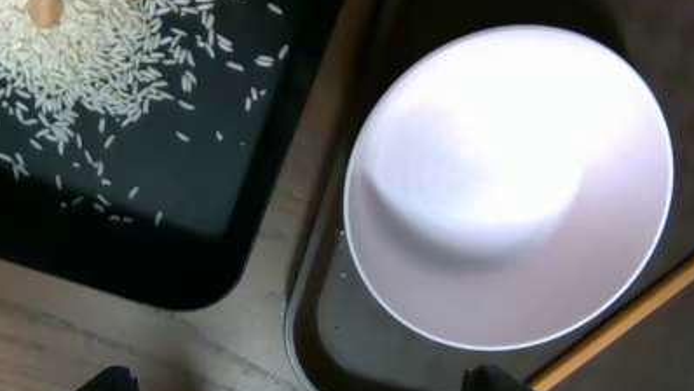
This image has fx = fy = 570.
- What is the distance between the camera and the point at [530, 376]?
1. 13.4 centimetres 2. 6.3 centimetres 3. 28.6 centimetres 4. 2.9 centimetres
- 3.
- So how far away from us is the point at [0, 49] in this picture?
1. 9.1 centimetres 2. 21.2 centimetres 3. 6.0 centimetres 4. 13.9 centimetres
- 2.
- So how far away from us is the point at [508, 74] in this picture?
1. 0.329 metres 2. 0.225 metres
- 2.
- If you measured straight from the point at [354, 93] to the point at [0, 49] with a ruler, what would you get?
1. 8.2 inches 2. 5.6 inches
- 2.
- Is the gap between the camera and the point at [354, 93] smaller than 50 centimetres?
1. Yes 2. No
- 1.
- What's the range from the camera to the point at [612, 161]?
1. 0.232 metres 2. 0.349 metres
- 1.
